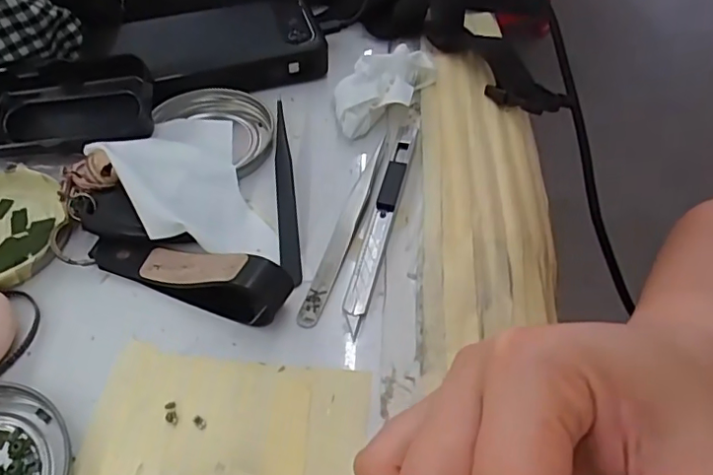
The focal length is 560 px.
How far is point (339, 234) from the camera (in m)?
0.275
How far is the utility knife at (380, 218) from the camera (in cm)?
28.7
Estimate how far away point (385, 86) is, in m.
0.332
